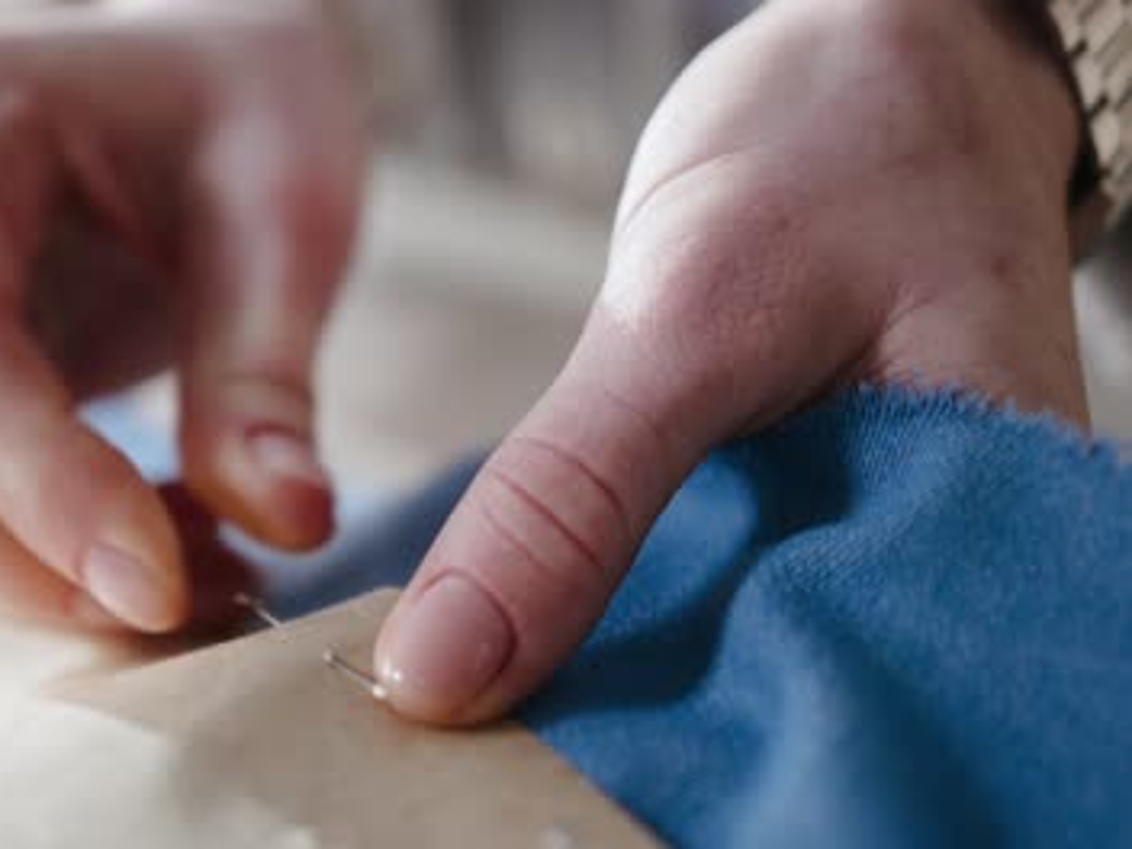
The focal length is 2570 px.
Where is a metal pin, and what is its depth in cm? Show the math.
Pixel: (326, 654)
Edges: (236, 593), (384, 696)
Apparent size = √((384 - 236)² + (696 - 593)²) = 180 px
Actual size ≈ 2.2 cm
Depth = focal length · actual size / apparent size = 2570 · 2.2 / 180 = 31.4 cm
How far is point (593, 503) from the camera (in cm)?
31.2
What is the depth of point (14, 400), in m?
0.392
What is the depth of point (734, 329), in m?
0.318
